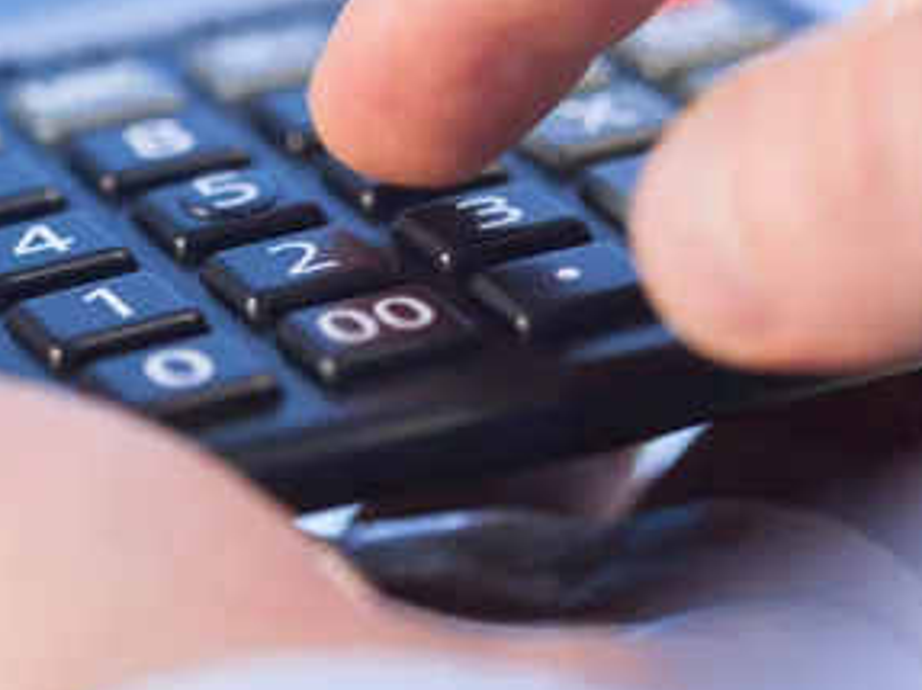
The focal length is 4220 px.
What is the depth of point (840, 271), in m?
0.227
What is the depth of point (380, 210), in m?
0.289
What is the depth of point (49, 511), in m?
0.233
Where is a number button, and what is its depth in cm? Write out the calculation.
Pixel: (184, 380)
Edge pixels: (81, 380), (277, 383)
Apparent size = √((277 - 81)² + (383 - 380)²) = 196 px
True size ≈ 1.2 cm
Distance from the camera = focal length · true size / apparent size = 4220 · 1.2 / 196 = 25.8 cm
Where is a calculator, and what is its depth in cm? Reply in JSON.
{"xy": [168, 120], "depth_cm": 30.5}
